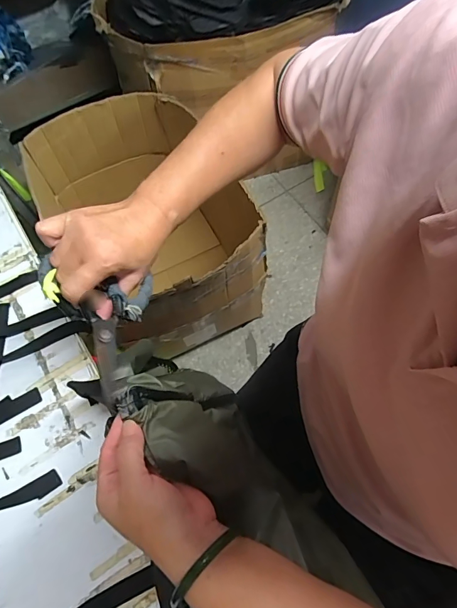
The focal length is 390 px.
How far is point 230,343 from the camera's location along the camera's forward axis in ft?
4.242

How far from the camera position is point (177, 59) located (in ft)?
3.374

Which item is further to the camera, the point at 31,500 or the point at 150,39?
the point at 150,39

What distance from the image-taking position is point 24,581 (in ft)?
1.362

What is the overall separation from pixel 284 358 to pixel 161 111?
31.57 inches

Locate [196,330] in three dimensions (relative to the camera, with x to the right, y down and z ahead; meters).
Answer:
(-0.087, 0.071, 1.063)

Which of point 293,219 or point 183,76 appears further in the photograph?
point 293,219

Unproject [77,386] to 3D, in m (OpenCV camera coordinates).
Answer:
(-0.158, 0.087, 0.407)

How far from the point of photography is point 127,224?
37.0 cm

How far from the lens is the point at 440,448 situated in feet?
0.852

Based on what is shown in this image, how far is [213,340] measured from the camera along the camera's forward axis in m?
1.287

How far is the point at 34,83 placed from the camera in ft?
5.026

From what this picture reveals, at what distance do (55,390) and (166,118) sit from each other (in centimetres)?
85.0

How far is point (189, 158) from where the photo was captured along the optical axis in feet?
1.286

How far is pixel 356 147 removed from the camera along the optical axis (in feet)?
0.948

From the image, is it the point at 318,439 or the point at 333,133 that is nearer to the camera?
the point at 333,133

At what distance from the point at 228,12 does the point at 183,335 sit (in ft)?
2.739

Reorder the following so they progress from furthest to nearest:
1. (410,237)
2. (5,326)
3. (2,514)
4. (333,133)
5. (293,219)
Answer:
(293,219) > (5,326) > (2,514) > (333,133) > (410,237)

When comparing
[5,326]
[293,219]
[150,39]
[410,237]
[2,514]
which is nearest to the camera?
[410,237]

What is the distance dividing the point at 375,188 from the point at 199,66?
0.962 meters

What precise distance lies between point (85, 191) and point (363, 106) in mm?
1092

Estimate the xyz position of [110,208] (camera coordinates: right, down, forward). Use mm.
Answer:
(-114, -93, 375)

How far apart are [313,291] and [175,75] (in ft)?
2.553
